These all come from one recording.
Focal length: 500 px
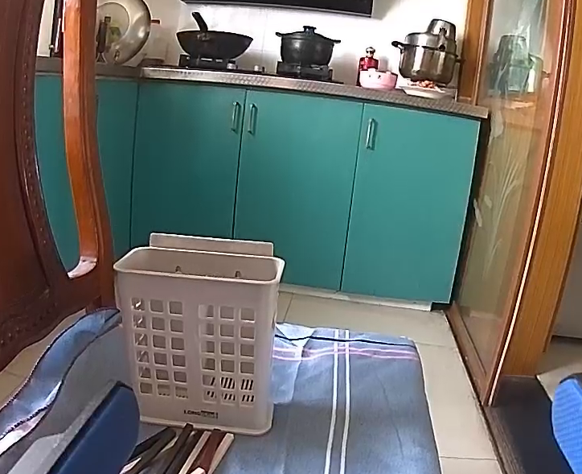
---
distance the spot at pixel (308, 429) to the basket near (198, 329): 15.0cm
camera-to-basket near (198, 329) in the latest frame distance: 43.6cm
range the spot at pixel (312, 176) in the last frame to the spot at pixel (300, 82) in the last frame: 35.2cm
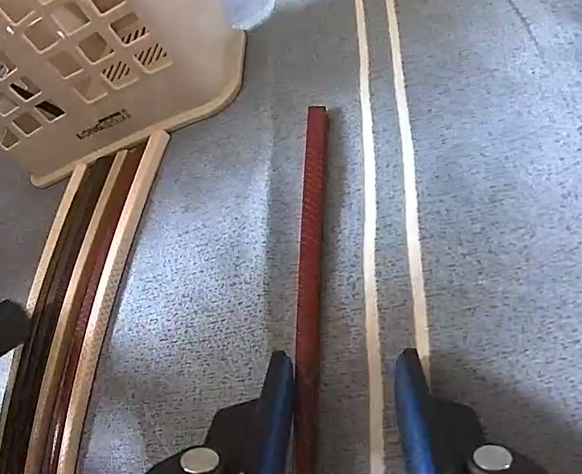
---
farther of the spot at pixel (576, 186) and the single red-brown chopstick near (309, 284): the single red-brown chopstick near (309, 284)
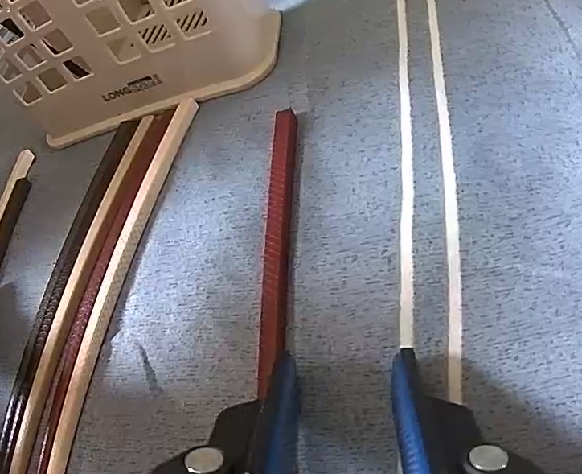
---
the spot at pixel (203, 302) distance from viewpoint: 16.0cm
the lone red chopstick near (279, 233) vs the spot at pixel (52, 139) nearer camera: the lone red chopstick near (279, 233)
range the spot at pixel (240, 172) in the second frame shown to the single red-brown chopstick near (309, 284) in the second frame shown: 6.2cm
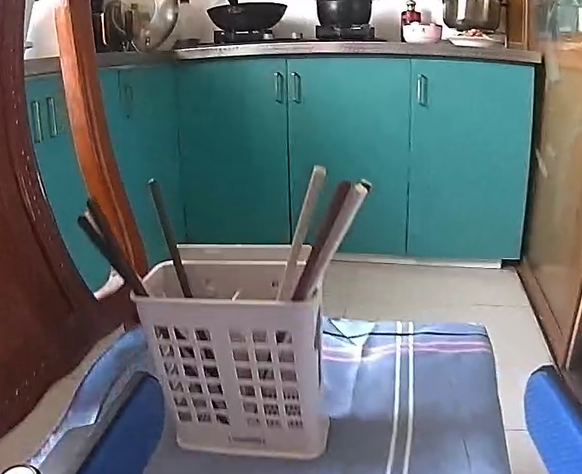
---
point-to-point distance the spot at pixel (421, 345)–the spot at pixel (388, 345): 3.9cm
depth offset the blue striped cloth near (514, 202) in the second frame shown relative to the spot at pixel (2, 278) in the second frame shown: -8.9cm
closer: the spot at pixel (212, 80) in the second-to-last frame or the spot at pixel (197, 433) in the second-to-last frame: the spot at pixel (197, 433) in the second-to-last frame
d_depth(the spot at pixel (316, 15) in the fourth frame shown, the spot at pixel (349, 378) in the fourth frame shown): 155.5cm
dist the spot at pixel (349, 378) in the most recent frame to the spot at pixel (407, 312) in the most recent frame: 105.5cm
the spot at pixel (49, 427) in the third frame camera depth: 15.1cm
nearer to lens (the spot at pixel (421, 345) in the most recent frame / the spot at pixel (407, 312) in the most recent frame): the spot at pixel (421, 345) in the most recent frame
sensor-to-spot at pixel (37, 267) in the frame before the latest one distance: 19.9cm
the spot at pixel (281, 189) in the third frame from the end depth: 17.8cm
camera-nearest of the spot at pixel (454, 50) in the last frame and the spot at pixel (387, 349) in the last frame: the spot at pixel (387, 349) in the last frame
